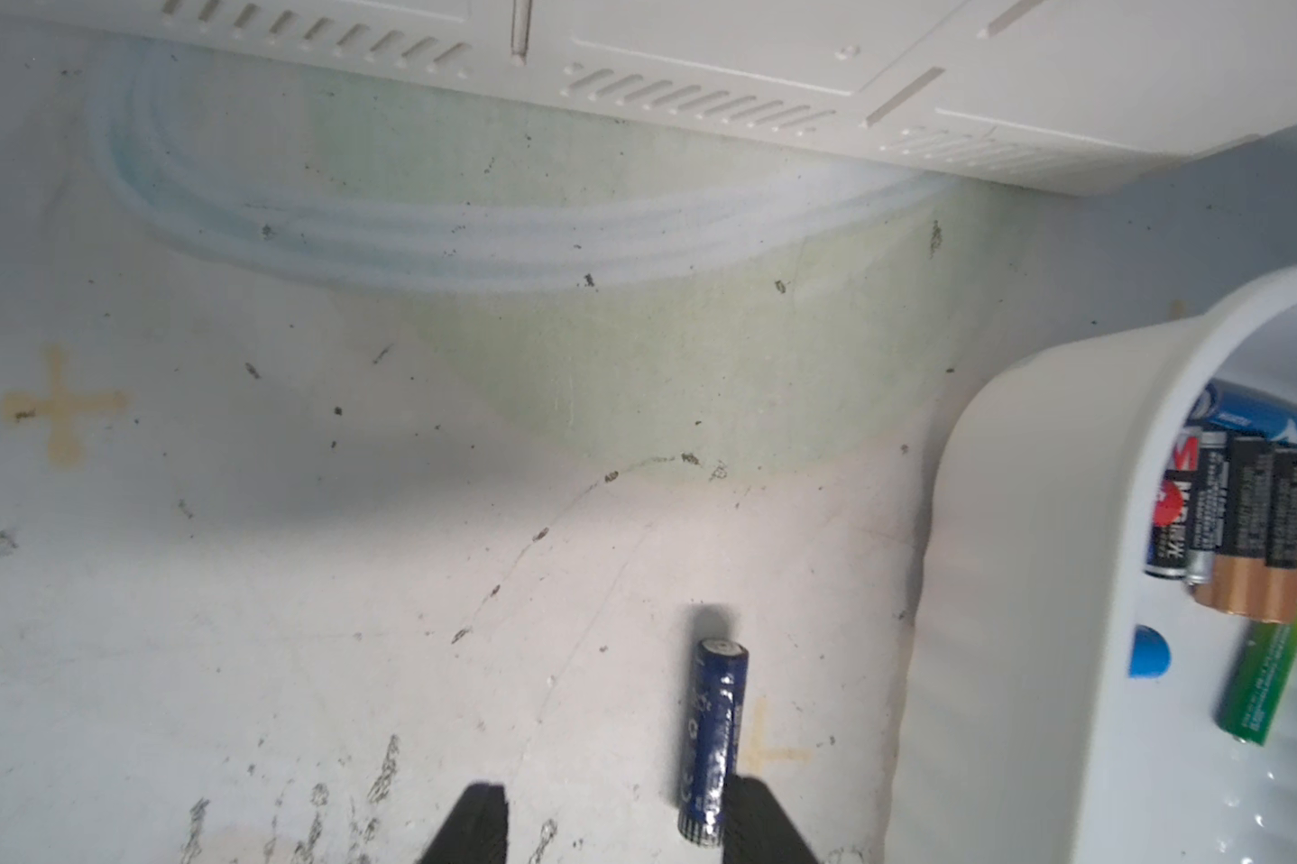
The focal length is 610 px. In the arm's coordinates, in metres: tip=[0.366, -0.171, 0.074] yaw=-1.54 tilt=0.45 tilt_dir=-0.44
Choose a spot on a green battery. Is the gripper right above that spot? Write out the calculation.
Green battery: at (1273, 642)
Going straight down, the gripper lands at: (565, 633)
Gap right in the picture ≈ 0.216 m
Gap up in the picture ≈ -0.015 m
Picture right, in the arm's axes = (cos(yaw), sin(yaw)) = (cos(-1.54), sin(-1.54)) = (0.031, -1.000)
Picture up, in the arm's axes = (-sin(yaw), cos(yaw)) = (1.000, 0.031)
Move = gap right × picture right + gap up × picture up = 0.216 × (0.031, -1.000) + (-0.015) × (1.000, 0.031) = (-0.008, -0.216) m
New position = tip + move = (0.366, -0.171) + (-0.008, -0.216) = (0.358, -0.387) m
Distance to move = √((-0.008)² + (-0.216)²) = 0.216 m
Lined up (within 0.02 m)? 0.216 ≥ 0.02, so no
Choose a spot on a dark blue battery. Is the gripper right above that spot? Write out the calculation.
Dark blue battery: at (719, 657)
Going straight down, the gripper lands at: (565, 633)
Gap right in the picture ≈ 0.038 m
Gap up in the picture ≈ -0.005 m
Picture right, in the arm's axes = (cos(yaw), sin(yaw)) = (cos(-1.54), sin(-1.54)) = (0.031, -1.000)
Picture up, in the arm's axes = (-sin(yaw), cos(yaw)) = (1.000, 0.031)
Move = gap right × picture right + gap up × picture up = 0.038 × (0.031, -1.000) + (-0.005) × (1.000, 0.031) = (-0.004, -0.038) m
New position = tip + move = (0.366, -0.171) + (-0.004, -0.038) = (0.362, -0.209) m
Distance to move = √((-0.004)² + (-0.038)²) = 0.038 m
Lined up (within 0.02 m)? 0.038 ≥ 0.02, so no
